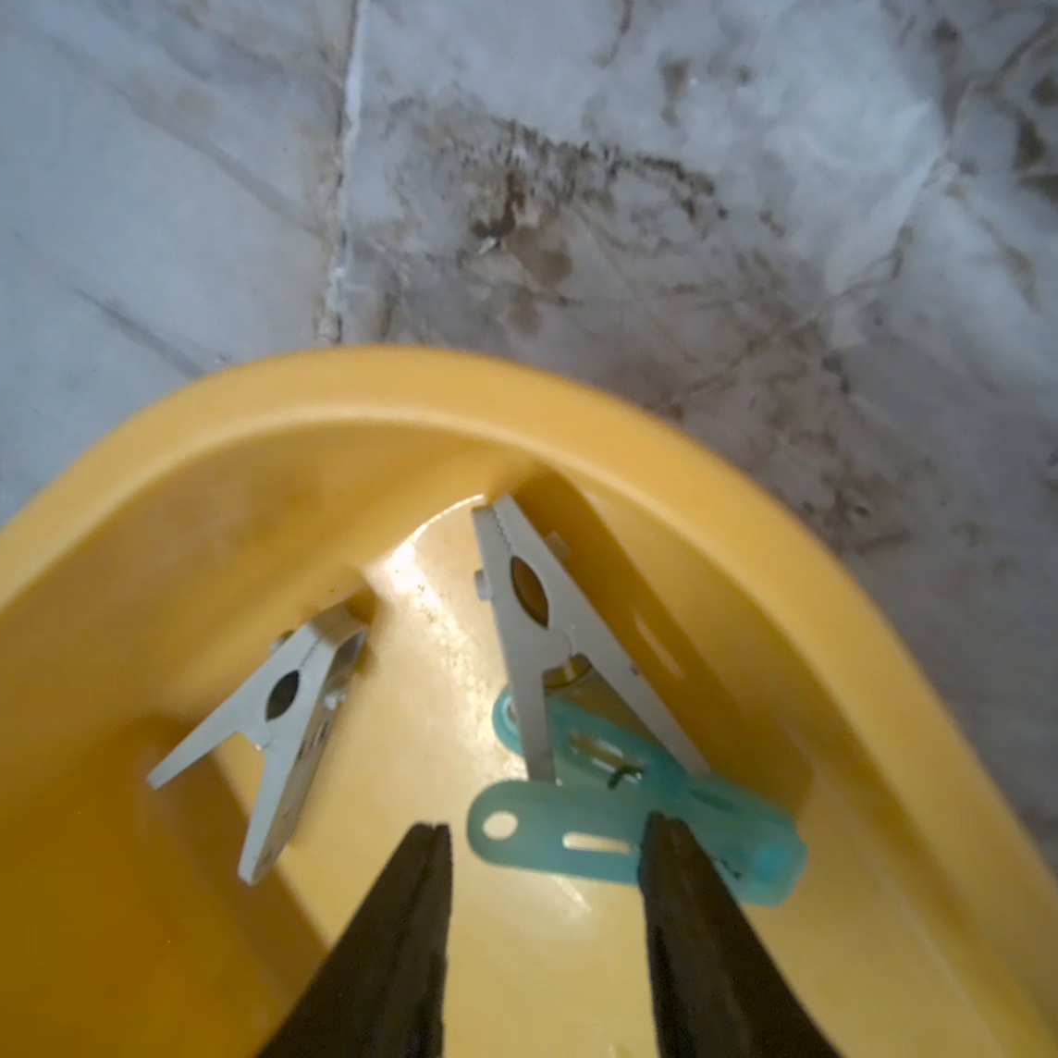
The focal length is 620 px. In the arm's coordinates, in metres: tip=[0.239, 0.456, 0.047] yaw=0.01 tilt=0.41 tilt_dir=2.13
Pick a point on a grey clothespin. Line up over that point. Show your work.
Grey clothespin: at (544, 641)
Spot straight below the gripper: (571, 801)
Offset right in the image ~ -0.005 m
Offset up in the image ~ 0.026 m
Image right, in the arm's axes = (cos(yaw), sin(yaw)) = (cos(0.01), sin(0.01)) = (1.000, 0.010)
Image up, in the arm's axes = (-sin(yaw), cos(yaw)) = (-0.010, 1.000)
Move = offset right * image right + offset up * image up = -0.005 * (1.000, 0.010) + 0.026 * (-0.010, 1.000) = (-0.005, 0.026) m
New position = tip + move = (0.239, 0.456) + (-0.005, 0.026) = (0.234, 0.482) m
Distance to move = sqrt((-0.005)**2 + 0.026**2) = 0.026 m
Already lined up (within 0.02 m)? 0.026 >= 0.02, so no
